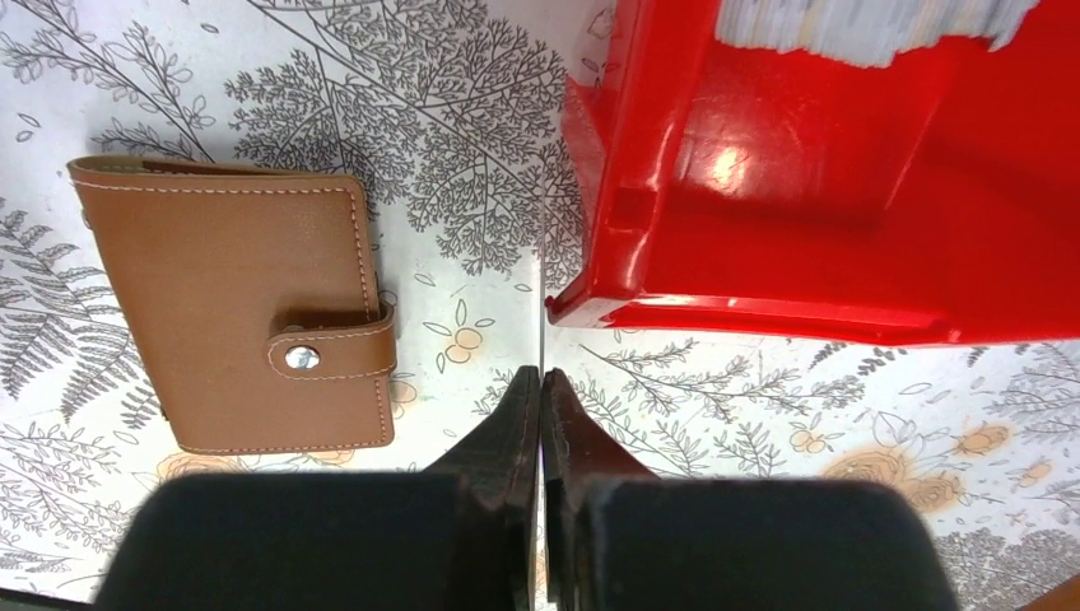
Operator: will need to grip the square brown leather card holder, how wide is it
Robot: 7.8 centimetres
